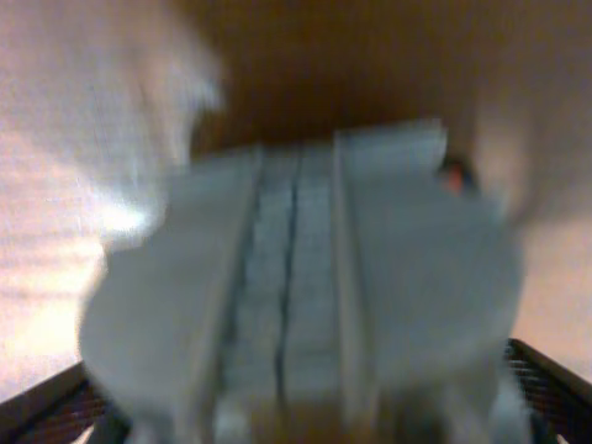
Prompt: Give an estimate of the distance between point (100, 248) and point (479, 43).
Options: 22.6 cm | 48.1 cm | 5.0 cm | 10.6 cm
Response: 10.6 cm

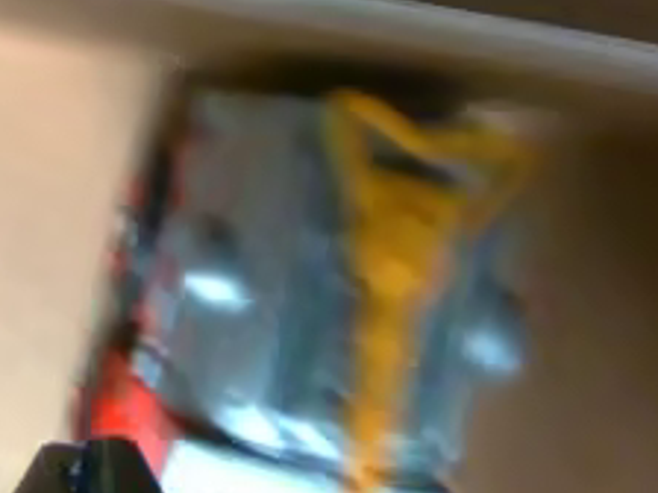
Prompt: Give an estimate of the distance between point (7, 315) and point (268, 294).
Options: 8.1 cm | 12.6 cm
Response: 8.1 cm

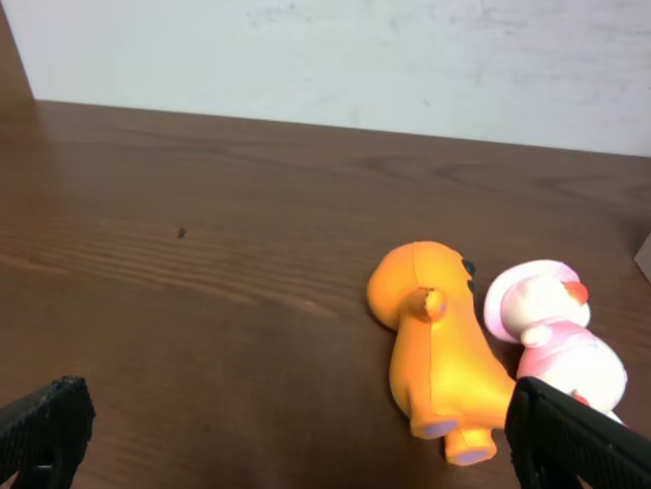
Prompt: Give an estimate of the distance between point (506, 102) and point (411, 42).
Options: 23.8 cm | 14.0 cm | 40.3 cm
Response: 14.0 cm

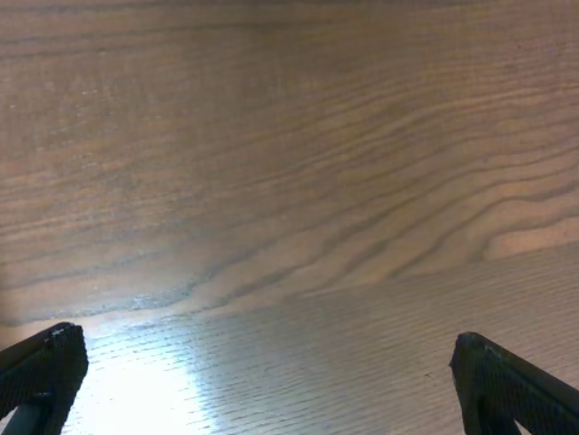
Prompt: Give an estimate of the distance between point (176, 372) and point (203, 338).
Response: 3.1 cm

